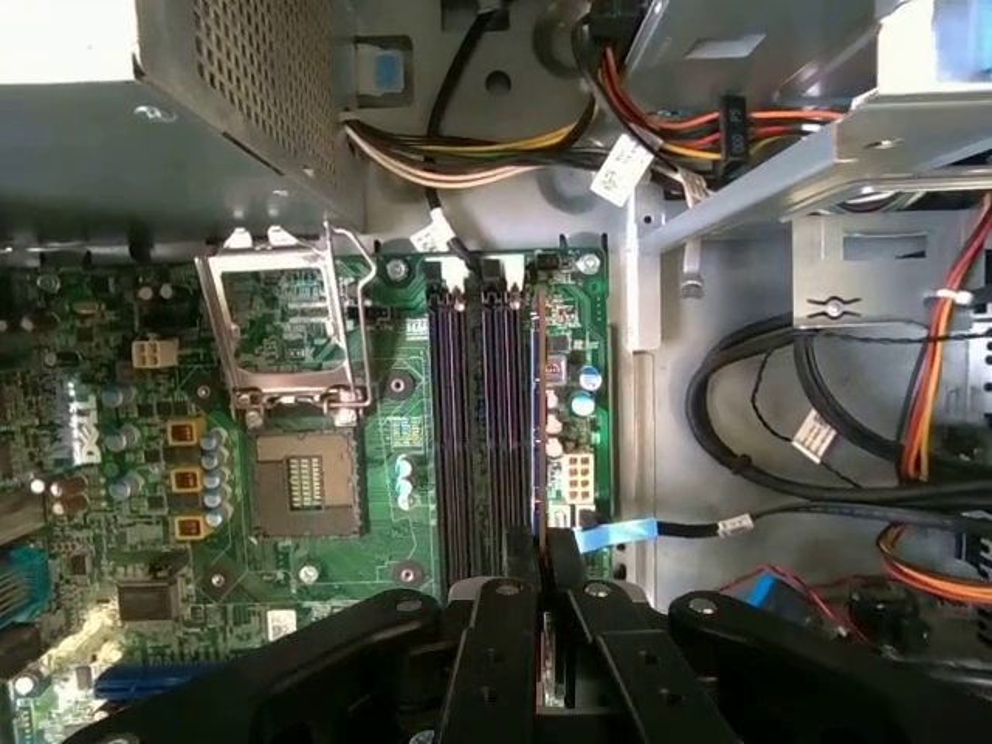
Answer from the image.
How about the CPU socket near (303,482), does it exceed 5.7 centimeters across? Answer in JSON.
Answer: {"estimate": false}
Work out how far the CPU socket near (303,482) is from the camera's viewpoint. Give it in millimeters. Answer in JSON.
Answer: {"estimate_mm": 236}
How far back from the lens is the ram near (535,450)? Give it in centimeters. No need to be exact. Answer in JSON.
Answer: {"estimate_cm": 23}
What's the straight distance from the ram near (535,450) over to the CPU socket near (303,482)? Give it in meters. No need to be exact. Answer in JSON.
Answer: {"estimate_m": 0.09}
